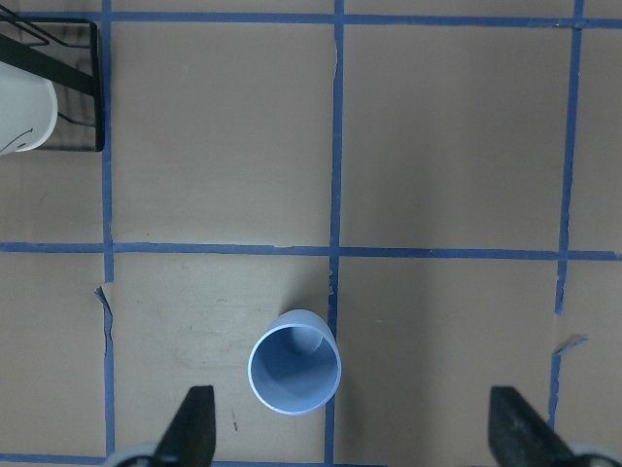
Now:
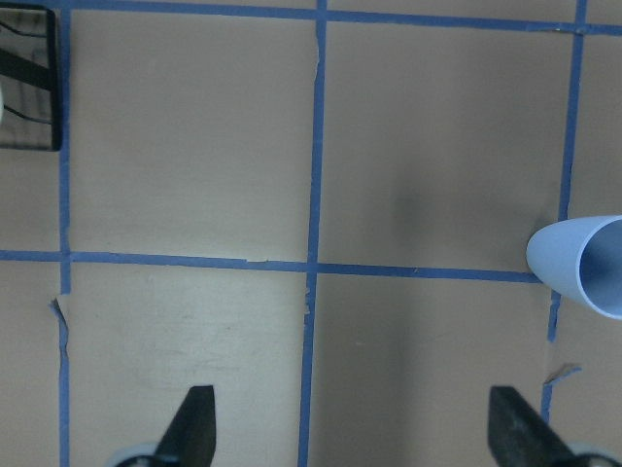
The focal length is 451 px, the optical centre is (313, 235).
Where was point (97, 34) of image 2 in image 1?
[134, 43]
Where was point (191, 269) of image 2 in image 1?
[224, 256]
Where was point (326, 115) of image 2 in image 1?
[344, 110]
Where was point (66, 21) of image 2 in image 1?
[107, 33]
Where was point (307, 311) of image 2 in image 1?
[331, 292]
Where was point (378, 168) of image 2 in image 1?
[393, 158]
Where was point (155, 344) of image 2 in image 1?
[192, 326]
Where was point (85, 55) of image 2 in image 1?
[123, 63]
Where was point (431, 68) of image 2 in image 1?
[440, 64]
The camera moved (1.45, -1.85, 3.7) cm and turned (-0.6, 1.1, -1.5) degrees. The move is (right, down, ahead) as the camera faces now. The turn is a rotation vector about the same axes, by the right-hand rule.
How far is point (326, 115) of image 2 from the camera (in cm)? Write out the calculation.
Match in image 1: (344, 110)
Lens distortion: small
Without the rotation = (344, 110) rotated by (0.6, -1.1, 1.5) degrees = (339, 106)
Disparity in x = 339 − 326 = 13 px
Pixels from centre = 339 − 313 = 26 px
Depth = (focal length × move right − pixels from centre × move ahead) / disparity = (451 × 1.45 − 26 × 3.7) / 13 = (653.95 − 96.2) / 13 = 557.75 / 13 = 42.9 cm
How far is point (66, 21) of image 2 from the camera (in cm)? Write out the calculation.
Match in image 1: (107, 33)
Lens distortion: small
Without the rotation = (107, 33) rotated by (0.6, -1.1, 1.5) degrees = (101, 20)
Disparity in x = 101 − 66 = 35 px
Pixels from centre = 101 − 313 = -212 px
Depth = (focal length × move right − pixels from centre × move ahead) / disparity = (451 × 1.45 − (-212) × 3.7) / 35 = (653.95 − (-784.4)) / 35 = 1438.35 / 35 = 41.1 cm
